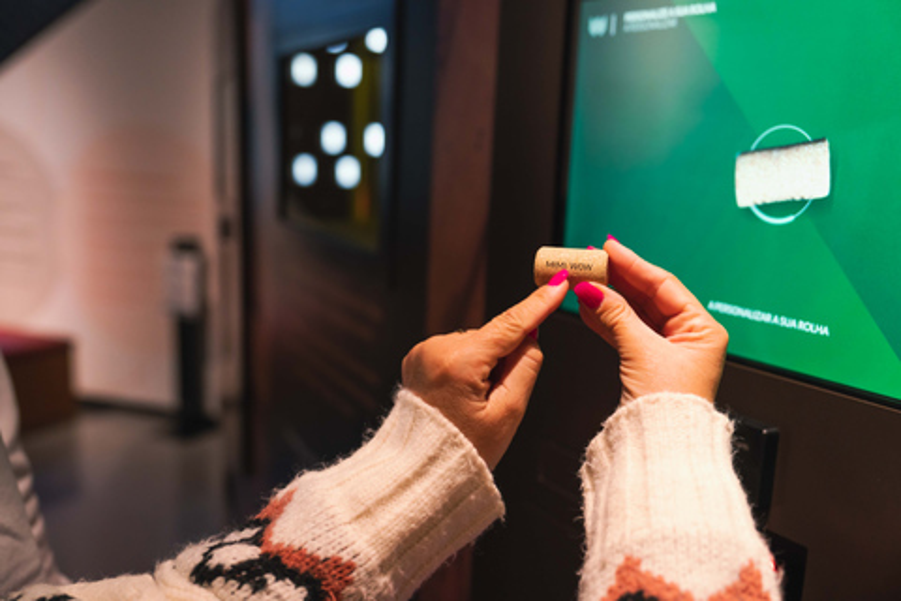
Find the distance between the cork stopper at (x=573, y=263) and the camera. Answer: 0.654 meters from the camera.
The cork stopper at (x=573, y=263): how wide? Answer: Just about 0.022 meters.
